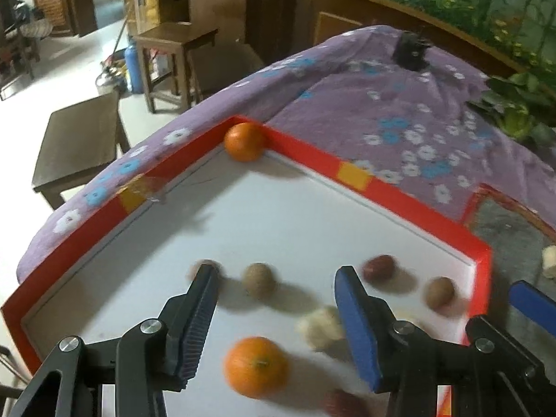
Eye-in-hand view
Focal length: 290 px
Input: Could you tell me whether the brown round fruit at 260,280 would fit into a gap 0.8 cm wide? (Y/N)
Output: N
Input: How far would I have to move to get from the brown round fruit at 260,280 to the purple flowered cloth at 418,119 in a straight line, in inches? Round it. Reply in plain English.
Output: Measured point to point, the brown round fruit at 260,280 and the purple flowered cloth at 418,119 are 12 in apart.
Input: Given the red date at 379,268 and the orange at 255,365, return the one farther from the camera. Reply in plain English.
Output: When the red date at 379,268 and the orange at 255,365 are compared by camera distance, the farther is the red date.
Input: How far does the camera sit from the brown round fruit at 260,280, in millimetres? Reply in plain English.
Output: The distance from the camera to the brown round fruit at 260,280 is 164 mm.
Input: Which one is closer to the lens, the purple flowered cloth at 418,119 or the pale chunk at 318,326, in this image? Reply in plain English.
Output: The purple flowered cloth at 418,119 and the pale chunk at 318,326 differ in depth, and the closer of them is the pale chunk.
